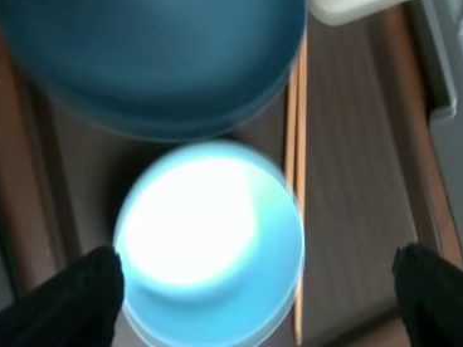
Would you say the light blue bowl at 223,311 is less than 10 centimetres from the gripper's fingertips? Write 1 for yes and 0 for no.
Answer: 0
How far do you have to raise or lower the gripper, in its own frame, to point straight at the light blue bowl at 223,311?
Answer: down: 15.2 centimetres
